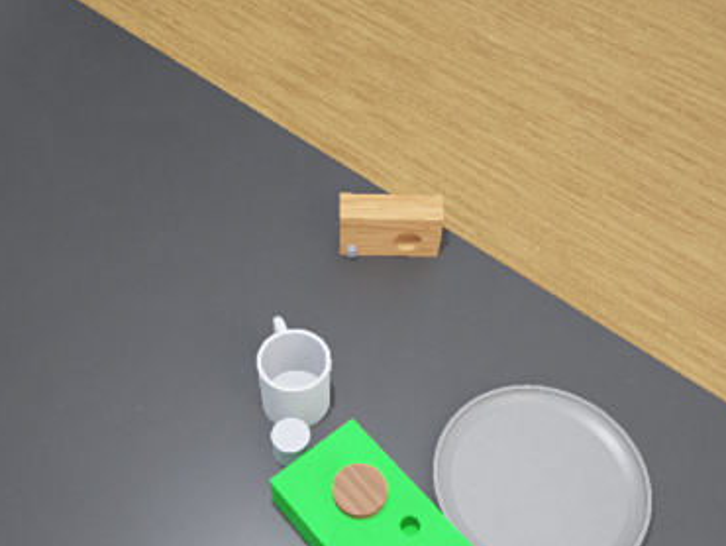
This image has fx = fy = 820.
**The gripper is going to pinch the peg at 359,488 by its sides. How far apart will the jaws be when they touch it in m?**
0.05

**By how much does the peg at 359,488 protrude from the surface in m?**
0.01

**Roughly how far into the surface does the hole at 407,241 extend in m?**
0.01

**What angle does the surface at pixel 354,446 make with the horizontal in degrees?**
0

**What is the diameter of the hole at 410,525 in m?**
0.02

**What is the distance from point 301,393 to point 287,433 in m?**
0.04

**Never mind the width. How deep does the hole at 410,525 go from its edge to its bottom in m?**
0.02

